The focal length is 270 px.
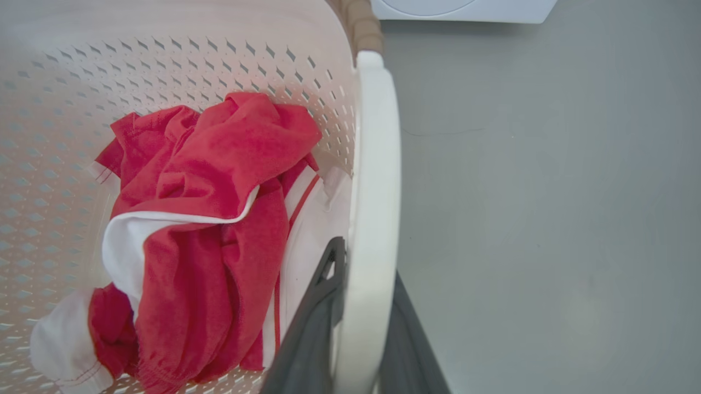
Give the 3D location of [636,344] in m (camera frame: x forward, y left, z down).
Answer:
(0.198, -0.220, 0.112)

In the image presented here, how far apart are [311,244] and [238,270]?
0.043 m

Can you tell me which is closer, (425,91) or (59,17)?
(59,17)

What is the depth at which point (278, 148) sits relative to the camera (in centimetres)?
14.8

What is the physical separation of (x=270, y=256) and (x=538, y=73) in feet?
0.936

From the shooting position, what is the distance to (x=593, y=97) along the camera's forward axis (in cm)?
23.9

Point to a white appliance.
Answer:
[465, 6]

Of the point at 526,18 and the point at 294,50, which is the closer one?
the point at 294,50

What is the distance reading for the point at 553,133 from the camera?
23.9cm

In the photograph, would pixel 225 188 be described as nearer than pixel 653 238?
Yes

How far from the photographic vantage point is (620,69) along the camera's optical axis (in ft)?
0.787

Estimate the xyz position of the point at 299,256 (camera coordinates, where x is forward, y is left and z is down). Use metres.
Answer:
(0.163, 0.031, 0.035)

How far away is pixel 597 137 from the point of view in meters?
0.233

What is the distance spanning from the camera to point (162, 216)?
129 millimetres

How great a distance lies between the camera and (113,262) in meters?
0.130

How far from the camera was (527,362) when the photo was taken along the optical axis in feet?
0.683

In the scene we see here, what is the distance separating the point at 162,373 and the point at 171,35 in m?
0.182

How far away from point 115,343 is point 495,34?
0.388 meters
